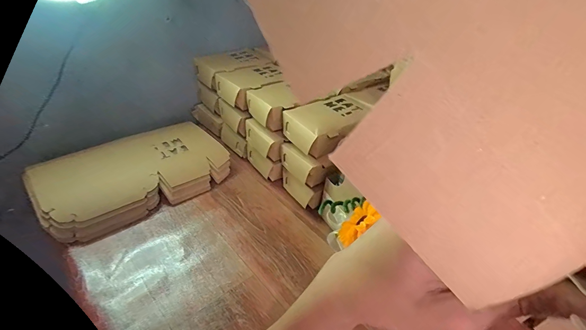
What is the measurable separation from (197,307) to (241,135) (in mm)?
338

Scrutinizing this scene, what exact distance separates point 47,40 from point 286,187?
1.489ft

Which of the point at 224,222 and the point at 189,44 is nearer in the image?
the point at 224,222

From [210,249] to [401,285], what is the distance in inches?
16.54

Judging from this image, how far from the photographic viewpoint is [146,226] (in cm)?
54.5

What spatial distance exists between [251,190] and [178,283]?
21.3cm

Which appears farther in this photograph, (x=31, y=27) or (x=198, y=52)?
(x=198, y=52)

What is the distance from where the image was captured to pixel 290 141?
23.03 inches

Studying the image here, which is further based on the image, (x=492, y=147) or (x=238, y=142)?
(x=238, y=142)

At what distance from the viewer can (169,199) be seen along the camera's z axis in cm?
58.2

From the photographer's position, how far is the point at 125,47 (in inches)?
28.38

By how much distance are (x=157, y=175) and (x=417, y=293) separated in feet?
1.704

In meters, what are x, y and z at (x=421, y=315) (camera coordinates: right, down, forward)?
(0.060, 0.070, 0.154)

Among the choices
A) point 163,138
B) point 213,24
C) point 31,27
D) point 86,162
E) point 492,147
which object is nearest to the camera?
point 492,147

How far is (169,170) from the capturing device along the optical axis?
59.6cm

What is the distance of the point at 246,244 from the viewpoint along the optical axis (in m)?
0.543

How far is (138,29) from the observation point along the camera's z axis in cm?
68.4

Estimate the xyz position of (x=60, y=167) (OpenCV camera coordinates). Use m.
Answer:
(-0.385, 0.005, 0.550)

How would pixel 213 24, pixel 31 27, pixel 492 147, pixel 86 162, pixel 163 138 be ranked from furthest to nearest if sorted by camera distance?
pixel 213 24
pixel 163 138
pixel 86 162
pixel 31 27
pixel 492 147

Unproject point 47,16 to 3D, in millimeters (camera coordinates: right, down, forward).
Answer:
(-360, -218, 487)

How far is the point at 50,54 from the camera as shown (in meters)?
0.546

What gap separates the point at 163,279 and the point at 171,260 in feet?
0.103

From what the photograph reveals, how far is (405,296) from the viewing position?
0.156m
